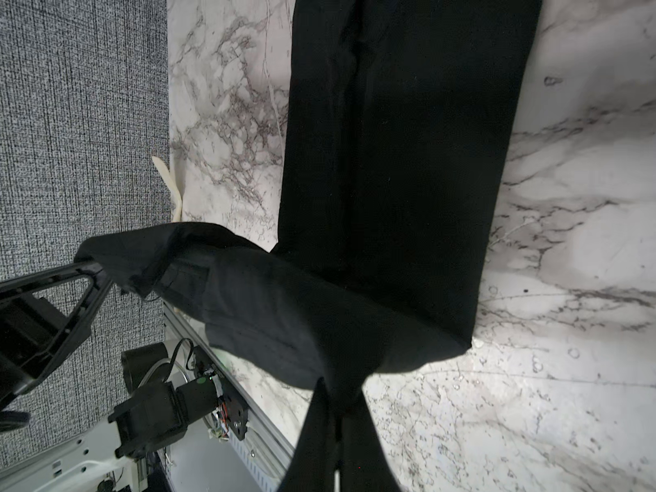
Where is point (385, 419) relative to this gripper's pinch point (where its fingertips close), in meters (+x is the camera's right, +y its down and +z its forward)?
(0.051, 0.109, 0.174)

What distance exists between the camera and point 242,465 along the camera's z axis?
518 mm

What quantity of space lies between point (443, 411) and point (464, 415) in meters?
0.02

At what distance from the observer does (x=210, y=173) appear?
0.48 m

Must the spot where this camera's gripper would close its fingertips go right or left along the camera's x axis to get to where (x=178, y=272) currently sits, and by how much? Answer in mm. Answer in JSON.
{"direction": "left", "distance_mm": 92}

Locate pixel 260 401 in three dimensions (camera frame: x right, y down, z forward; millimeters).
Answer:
(-104, 228, 444)

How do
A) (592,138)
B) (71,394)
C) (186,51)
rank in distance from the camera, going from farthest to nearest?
1. (71,394)
2. (186,51)
3. (592,138)

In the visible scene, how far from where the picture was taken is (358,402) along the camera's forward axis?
3.16 inches

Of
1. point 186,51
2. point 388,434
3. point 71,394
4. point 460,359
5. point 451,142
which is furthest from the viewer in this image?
point 71,394

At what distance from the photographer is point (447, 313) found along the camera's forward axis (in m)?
0.21

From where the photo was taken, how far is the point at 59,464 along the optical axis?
1.325ft

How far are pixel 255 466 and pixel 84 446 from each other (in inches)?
9.78

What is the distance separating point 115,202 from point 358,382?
72.7 centimetres

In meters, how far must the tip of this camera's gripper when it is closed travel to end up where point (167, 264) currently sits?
0.13

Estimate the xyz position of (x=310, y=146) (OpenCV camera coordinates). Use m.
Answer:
(-0.018, -0.098, 0.287)

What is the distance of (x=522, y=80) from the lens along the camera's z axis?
6.42 inches

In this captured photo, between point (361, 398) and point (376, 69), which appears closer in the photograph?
point (361, 398)

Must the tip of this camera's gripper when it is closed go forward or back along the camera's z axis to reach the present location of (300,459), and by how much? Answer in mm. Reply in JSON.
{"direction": "back", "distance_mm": 33}

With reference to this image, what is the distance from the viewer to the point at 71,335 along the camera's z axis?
0.20 m

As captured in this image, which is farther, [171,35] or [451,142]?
[171,35]

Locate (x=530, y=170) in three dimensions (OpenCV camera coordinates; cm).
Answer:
(12.9, -4.5, 16.7)

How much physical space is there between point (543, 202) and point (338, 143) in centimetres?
16.6

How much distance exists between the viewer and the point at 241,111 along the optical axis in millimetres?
389

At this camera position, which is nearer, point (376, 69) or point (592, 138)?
point (592, 138)

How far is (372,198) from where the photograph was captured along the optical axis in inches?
9.50

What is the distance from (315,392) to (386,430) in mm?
231

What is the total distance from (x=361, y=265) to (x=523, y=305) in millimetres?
130
